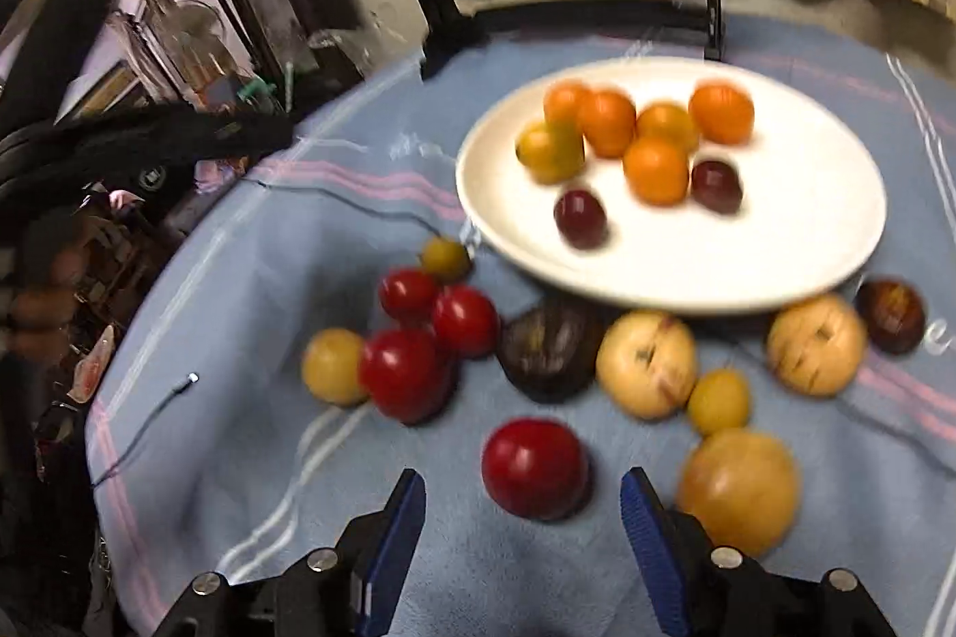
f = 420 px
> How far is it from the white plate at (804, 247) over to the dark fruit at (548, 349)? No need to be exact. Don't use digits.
One hundred forty-five millimetres.
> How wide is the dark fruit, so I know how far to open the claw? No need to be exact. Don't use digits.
Forty-one millimetres.
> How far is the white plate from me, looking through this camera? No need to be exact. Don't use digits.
One hundred seventy-four millimetres.
